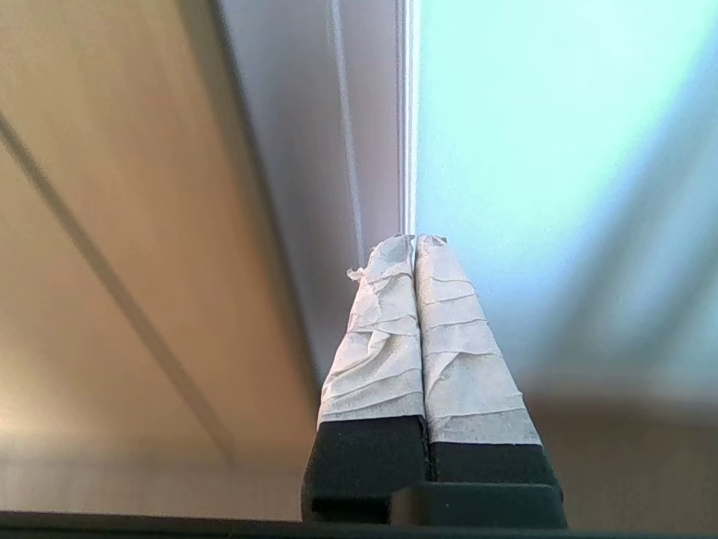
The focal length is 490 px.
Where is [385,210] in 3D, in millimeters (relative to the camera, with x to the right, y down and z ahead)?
(30, -64, 536)

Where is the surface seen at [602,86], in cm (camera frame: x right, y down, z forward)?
(21.6, -16.2, 43.0)

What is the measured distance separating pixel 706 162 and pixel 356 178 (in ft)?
1.134

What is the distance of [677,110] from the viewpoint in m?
0.438

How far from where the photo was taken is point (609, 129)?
46.1 cm

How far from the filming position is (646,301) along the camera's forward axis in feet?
2.067

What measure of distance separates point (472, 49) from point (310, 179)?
0.633 feet

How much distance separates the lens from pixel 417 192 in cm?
53.9

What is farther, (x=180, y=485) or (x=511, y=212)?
(x=180, y=485)

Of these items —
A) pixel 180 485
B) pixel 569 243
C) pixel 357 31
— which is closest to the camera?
pixel 357 31

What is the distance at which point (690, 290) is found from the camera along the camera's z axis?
60.6cm

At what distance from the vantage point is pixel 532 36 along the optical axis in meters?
0.407

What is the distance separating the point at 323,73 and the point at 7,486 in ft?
3.051

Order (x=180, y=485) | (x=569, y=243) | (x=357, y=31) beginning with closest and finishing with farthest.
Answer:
(x=357, y=31) → (x=569, y=243) → (x=180, y=485)

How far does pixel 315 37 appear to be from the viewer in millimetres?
396

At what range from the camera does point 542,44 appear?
1.347 feet

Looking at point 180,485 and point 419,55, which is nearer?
point 419,55

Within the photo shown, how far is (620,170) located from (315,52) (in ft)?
1.060

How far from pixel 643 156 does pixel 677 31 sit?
0.120 metres

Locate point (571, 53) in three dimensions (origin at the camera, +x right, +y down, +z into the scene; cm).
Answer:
(18.1, -18.4, 41.3)

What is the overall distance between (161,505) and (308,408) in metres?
0.384

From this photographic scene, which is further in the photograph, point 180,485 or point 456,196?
point 180,485

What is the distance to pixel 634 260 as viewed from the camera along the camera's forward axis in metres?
0.581
